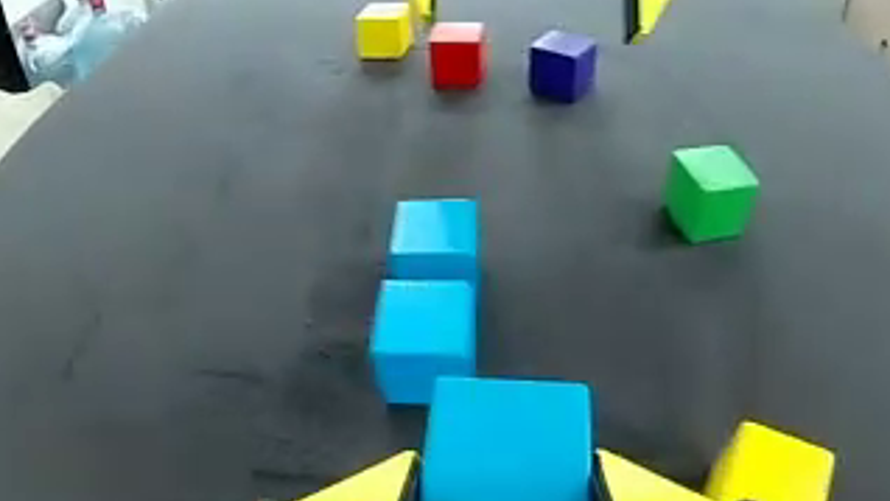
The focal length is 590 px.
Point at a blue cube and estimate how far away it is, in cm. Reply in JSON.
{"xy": [510, 446], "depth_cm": 10.0}
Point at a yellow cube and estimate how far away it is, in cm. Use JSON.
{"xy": [771, 468], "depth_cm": 14.3}
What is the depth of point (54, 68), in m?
1.439
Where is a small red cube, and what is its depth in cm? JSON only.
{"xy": [460, 48], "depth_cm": 33.6}
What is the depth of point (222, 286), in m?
0.231
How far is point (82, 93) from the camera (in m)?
0.369
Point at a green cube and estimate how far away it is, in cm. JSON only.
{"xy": [709, 197], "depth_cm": 23.5}
